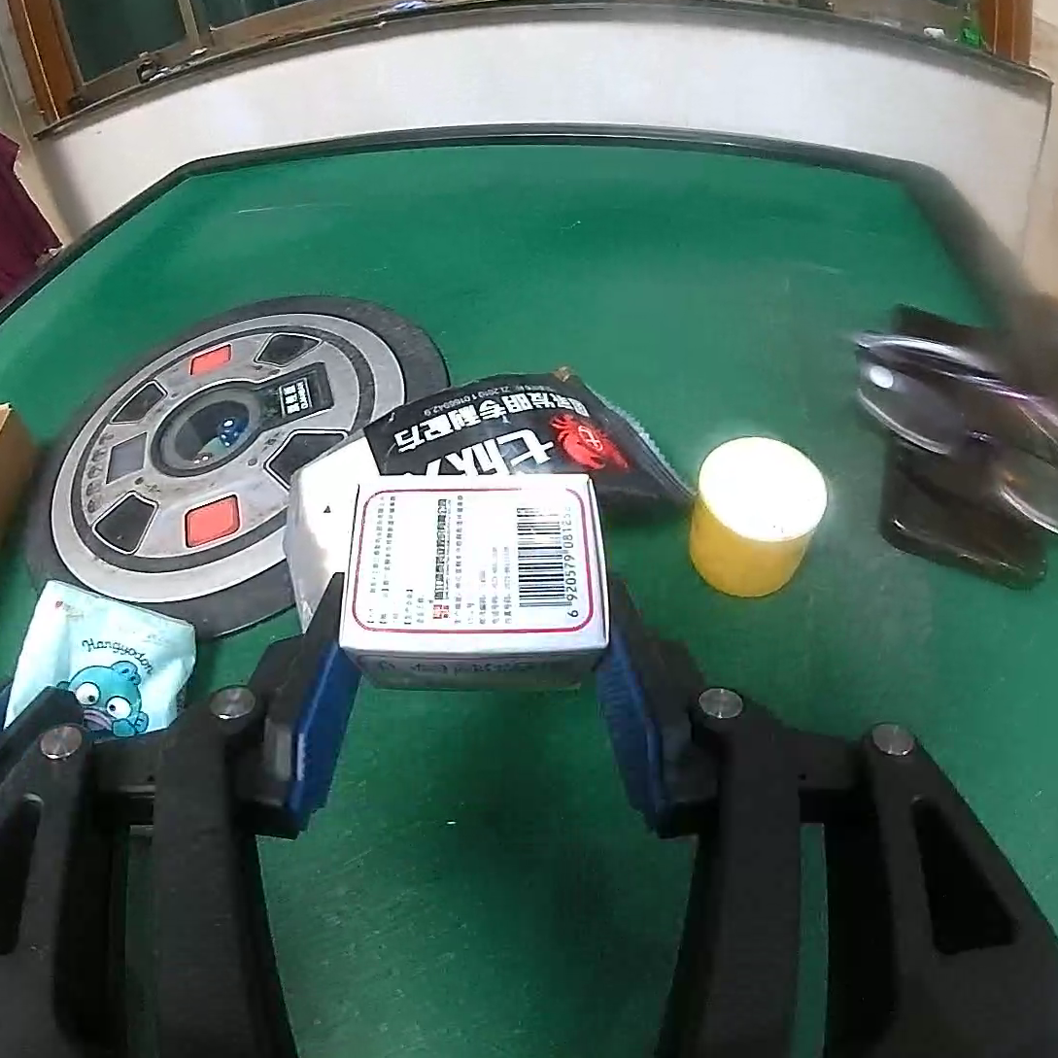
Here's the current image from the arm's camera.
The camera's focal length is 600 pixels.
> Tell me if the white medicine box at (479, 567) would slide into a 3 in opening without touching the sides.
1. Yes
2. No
1. Yes
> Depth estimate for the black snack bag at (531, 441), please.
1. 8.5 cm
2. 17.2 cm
2. 17.2 cm
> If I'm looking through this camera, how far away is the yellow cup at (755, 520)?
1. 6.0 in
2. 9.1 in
1. 6.0 in
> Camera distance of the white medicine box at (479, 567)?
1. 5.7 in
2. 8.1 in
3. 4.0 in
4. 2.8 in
3. 4.0 in
